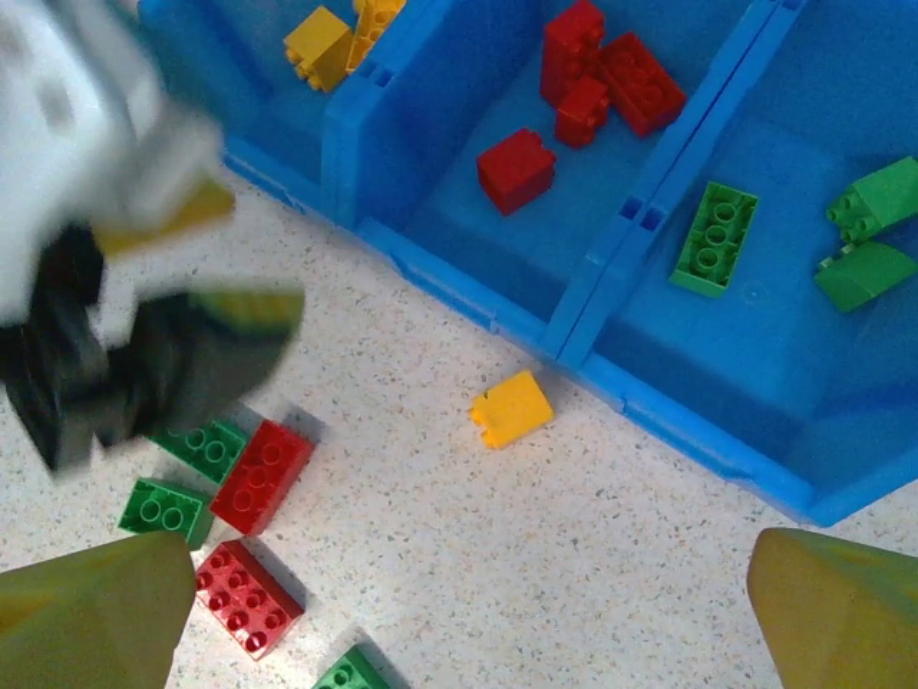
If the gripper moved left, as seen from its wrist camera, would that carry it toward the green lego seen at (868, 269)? no
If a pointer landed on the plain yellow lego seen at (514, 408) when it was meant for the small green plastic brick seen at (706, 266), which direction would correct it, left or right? right
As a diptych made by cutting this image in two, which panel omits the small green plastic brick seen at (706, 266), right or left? left
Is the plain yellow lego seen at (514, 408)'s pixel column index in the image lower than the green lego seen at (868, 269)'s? yes
